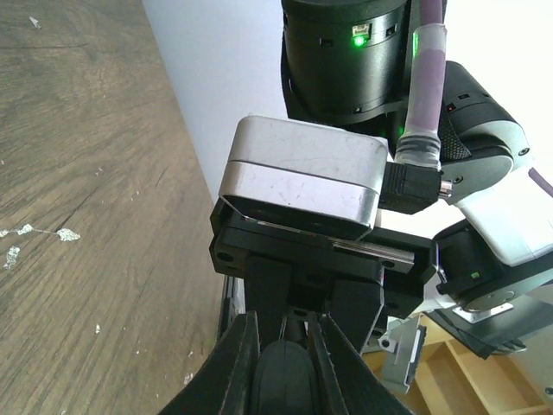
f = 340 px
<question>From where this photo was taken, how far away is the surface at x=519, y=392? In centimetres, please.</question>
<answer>319.8</answer>
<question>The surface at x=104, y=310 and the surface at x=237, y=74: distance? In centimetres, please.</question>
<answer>49.0</answer>
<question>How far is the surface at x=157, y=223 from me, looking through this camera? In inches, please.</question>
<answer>15.4</answer>
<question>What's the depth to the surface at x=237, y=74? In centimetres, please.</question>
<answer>62.0</answer>
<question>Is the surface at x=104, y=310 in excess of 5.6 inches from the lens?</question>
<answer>Yes</answer>
